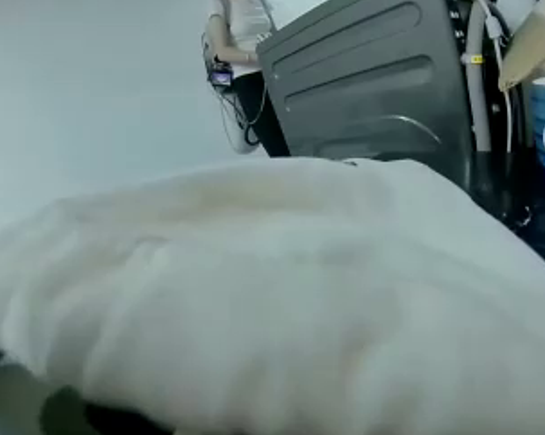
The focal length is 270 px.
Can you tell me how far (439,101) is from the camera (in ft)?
1.292

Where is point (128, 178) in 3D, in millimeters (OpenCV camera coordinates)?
(-909, -238, 1597)

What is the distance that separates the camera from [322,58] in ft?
1.730

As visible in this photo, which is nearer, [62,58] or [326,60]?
[326,60]

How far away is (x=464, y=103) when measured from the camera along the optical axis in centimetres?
36.3

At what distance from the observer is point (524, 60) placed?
0.711 feet

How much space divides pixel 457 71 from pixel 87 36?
1.937 m

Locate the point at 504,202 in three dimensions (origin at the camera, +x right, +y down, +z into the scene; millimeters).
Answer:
(201, -12, 189)

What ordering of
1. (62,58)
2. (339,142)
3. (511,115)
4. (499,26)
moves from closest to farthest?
(499,26), (511,115), (339,142), (62,58)

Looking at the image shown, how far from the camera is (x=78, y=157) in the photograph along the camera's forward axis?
1.403m

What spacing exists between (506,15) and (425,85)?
0.725 meters

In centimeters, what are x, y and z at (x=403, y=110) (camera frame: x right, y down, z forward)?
(24.7, -20.3, 45.6)

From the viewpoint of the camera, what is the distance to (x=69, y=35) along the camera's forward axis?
123.3 cm

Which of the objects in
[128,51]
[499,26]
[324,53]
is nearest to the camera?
[499,26]

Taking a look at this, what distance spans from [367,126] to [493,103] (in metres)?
0.251

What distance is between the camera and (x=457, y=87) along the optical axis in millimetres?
358

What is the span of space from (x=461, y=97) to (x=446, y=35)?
105 mm

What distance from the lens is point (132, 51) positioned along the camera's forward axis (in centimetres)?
147.4

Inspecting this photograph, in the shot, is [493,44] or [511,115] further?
[511,115]

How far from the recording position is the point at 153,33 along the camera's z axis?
1.528 m

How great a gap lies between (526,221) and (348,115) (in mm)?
465

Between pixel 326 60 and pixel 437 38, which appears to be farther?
pixel 326 60

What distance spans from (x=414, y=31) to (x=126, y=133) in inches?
65.70
